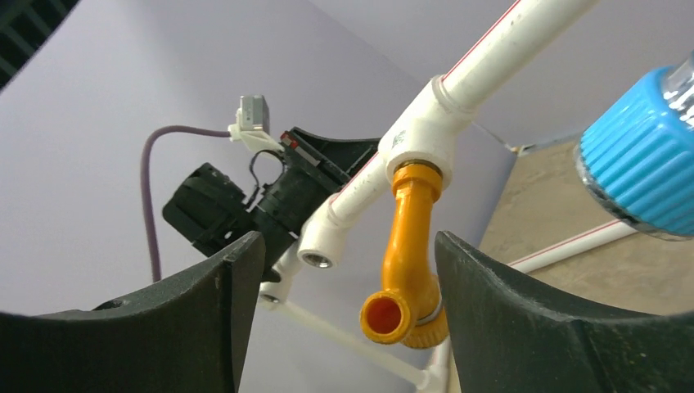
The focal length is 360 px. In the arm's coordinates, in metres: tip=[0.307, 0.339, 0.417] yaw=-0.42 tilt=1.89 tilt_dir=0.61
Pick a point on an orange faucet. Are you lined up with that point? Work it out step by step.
Orange faucet: pixel (407, 246)
Going straight down, the gripper lands at: (414, 277)
Gap right in the image ≈ 0.006 m
Gap up in the image ≈ 0.014 m
Image right, in the arm's axes = (cos(yaw), sin(yaw)) = (cos(-0.42), sin(-0.42)) = (0.913, -0.408)
Image up, in the arm's axes = (-sin(yaw), cos(yaw)) = (0.408, 0.913)
Move = gap right * image right + gap up * image up = 0.006 * (0.913, -0.408) + 0.014 * (0.408, 0.913) = (0.011, 0.010) m
Target = tip + move = (0.307, 0.339) + (0.011, 0.010) = (0.318, 0.349) m
Distance to move = sqrt(0.011^2 + 0.010^2) = 0.015 m
Lined up (within 0.02 m)? 0.015 < 0.02, so yes
